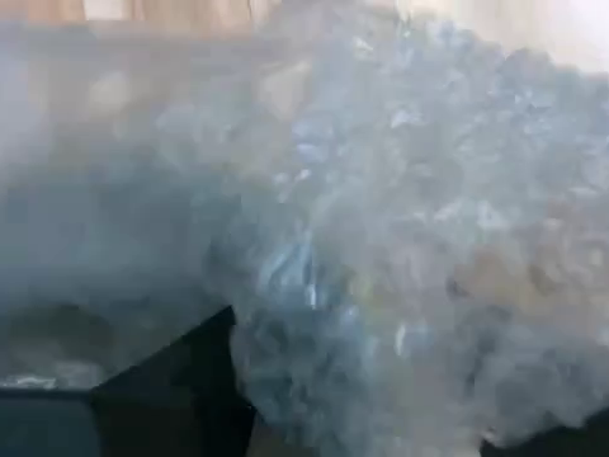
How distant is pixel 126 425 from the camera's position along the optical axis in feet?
0.126

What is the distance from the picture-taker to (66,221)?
14.1 cm

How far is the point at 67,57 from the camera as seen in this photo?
0.559ft

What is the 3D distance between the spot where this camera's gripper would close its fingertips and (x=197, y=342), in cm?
4.9

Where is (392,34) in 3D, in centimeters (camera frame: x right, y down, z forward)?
(3.6, -7.9, 16.8)

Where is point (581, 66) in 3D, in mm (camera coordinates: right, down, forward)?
(138, -81, 201)

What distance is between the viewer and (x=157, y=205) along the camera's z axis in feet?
0.448

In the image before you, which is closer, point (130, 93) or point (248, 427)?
point (248, 427)

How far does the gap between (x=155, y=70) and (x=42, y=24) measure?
63 millimetres

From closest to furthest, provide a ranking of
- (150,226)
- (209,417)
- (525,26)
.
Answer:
(209,417) < (150,226) < (525,26)

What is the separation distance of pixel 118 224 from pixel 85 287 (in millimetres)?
23

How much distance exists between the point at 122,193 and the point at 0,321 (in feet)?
0.179

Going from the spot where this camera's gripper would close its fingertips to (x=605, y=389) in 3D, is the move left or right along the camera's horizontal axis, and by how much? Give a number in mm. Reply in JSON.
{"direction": "right", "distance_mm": 29}

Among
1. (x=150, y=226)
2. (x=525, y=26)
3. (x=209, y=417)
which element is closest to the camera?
(x=209, y=417)

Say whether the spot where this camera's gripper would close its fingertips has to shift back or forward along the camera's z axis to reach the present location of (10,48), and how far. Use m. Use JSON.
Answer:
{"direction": "forward", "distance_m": 0.064}

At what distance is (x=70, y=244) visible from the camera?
0.137 metres

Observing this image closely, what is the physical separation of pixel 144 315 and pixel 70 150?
0.069 metres

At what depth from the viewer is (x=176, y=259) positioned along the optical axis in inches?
5.11

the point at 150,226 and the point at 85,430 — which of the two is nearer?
the point at 85,430

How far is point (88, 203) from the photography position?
14.2 centimetres

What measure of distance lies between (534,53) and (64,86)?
20.8 cm

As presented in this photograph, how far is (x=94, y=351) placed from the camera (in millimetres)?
128

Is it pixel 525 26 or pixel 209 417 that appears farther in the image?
pixel 525 26

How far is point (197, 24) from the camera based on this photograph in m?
0.176

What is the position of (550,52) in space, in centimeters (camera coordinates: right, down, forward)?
(12.2, -8.7, 20.0)

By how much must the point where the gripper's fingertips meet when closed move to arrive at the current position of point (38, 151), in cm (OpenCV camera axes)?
(-11.1, -4.7, 4.4)
